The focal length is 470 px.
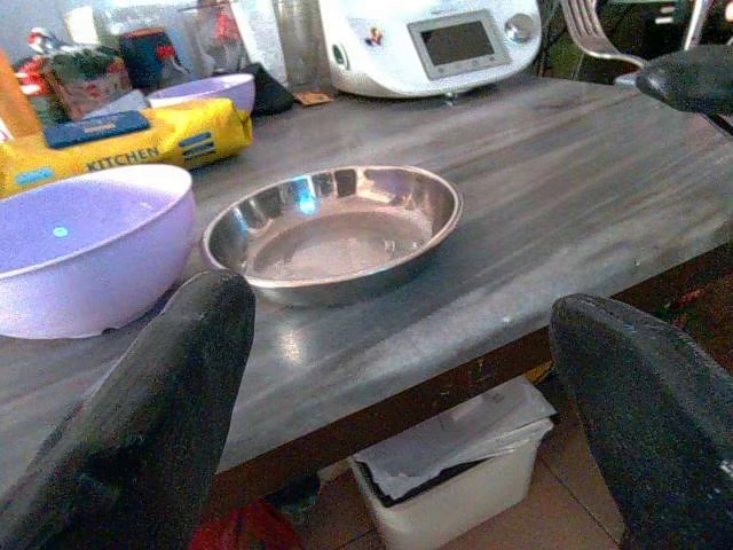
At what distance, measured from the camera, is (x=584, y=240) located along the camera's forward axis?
0.903ft

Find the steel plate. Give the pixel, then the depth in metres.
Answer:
[333, 229], 0.313 metres

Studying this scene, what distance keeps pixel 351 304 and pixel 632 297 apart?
15.7 cm

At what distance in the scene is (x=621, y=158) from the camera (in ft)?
1.22

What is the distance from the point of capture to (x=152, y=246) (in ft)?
0.75

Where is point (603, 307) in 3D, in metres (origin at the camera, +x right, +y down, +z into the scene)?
(0.044, 0.007, 0.088)

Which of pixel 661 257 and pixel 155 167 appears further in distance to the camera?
pixel 155 167

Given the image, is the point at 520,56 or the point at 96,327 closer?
the point at 96,327

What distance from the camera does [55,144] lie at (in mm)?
421

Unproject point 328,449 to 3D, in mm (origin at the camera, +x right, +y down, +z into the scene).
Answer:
(-20, 82, 213)

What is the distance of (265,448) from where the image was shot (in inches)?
7.69

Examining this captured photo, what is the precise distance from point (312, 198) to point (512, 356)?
0.574 feet

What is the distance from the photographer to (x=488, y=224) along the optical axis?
306 millimetres

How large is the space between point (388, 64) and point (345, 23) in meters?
0.07

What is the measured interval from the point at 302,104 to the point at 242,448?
1.979 feet

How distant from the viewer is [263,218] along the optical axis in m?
0.31

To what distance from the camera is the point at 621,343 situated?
78 millimetres

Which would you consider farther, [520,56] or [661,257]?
[520,56]
